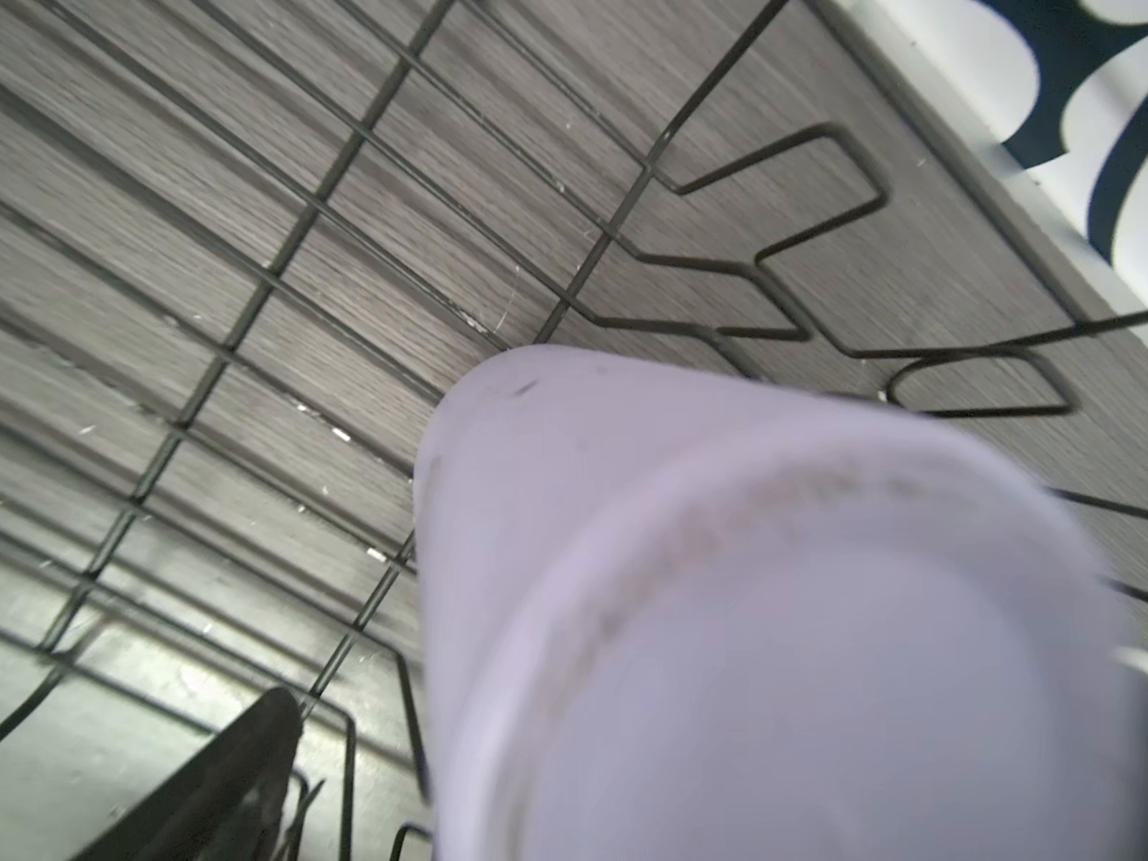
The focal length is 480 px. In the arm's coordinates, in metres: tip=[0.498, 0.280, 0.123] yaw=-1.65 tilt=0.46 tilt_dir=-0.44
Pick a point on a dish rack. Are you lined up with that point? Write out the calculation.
Dish rack: pixel (117, 599)
Where the gripper would land: (499, 559)
Offset right in the image ≈ -0.131 m
Offset up in the image ≈ -0.006 m
Image right, in the arm's axes = (cos(yaw), sin(yaw)) = (cos(-1.65), sin(-1.65)) = (-0.079, -0.997)
Image up, in the arm's axes = (-sin(yaw), cos(yaw)) = (0.997, -0.079)
Move = offset right * image right + offset up * image up = -0.131 * (-0.079, -0.997) + (-0.006) * (0.997, -0.079) = (0.004, 0.131) m
Goal = tip + move = (0.498, 0.280) + (0.004, 0.131) = (0.502, 0.411) m
Distance to move = sqrt(0.004^2 + 0.131^2) = 0.131 m
Lined up (within 0.02 m)? 0.131 >= 0.02, so no
